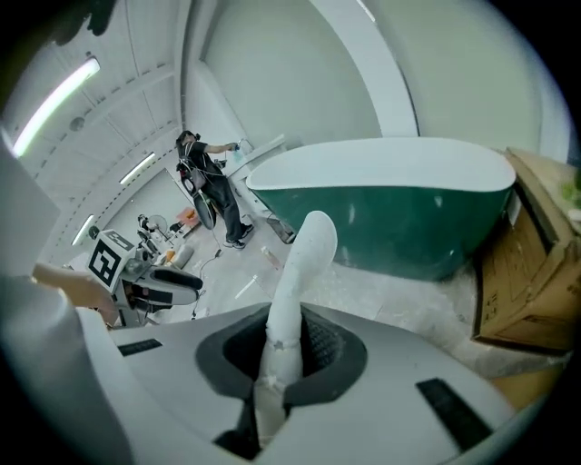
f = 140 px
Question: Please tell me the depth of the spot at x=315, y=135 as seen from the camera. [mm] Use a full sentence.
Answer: From where the picture was taken, the spot at x=315, y=135 is about 1054 mm away.

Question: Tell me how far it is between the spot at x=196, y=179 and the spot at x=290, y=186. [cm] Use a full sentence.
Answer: A straight line from the spot at x=196, y=179 to the spot at x=290, y=186 would be 124.8 cm long.

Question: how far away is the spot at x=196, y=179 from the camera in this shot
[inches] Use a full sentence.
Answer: The spot at x=196, y=179 lies at roughly 47.5 in from the camera.

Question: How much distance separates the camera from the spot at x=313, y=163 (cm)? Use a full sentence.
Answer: Measured from the camera, the spot at x=313, y=163 is 95.2 cm away.

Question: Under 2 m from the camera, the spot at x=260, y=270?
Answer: yes

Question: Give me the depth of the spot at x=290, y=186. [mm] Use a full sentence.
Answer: In camera coordinates, the spot at x=290, y=186 has a depth of 507 mm.

